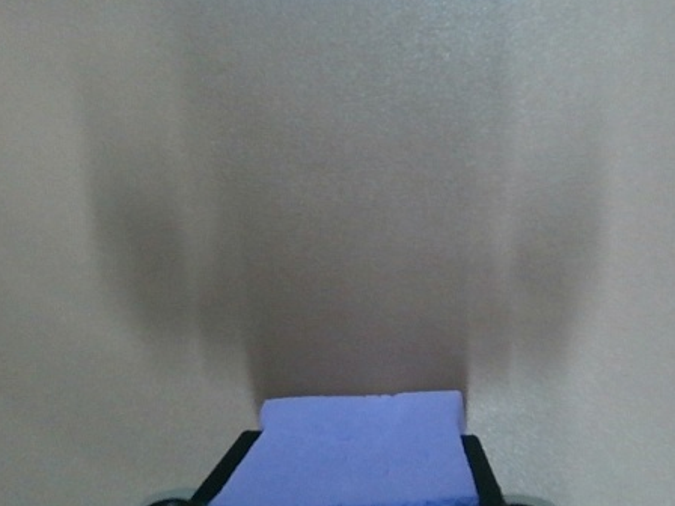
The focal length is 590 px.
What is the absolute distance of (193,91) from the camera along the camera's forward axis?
0.550 feet

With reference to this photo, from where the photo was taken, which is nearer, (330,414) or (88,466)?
(330,414)

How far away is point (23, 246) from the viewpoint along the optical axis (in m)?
0.182

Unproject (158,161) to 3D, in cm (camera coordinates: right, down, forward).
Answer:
(-5.0, -2.6, 17.2)

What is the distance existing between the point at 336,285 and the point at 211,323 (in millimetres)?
39

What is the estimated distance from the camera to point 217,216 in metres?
0.172

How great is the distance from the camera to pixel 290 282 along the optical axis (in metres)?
0.171

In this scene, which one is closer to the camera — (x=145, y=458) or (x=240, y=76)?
(x=240, y=76)

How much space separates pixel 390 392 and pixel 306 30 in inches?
4.13

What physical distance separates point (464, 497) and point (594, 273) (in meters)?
0.077

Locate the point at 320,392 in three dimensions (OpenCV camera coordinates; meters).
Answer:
(-0.005, 0.041, 0.175)

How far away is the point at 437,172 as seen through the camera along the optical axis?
6.33 inches

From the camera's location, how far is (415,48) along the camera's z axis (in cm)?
15.7

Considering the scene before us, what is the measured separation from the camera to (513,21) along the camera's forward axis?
0.500ft

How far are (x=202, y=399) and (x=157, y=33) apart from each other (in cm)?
10.6

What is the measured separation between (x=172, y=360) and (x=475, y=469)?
0.315 feet

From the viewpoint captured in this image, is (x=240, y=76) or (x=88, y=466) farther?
(x=88, y=466)

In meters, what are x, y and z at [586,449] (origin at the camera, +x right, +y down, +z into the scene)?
(0.074, 0.058, 0.166)

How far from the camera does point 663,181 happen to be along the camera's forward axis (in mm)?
152

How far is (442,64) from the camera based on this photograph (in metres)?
0.156

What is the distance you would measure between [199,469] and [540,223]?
127 millimetres
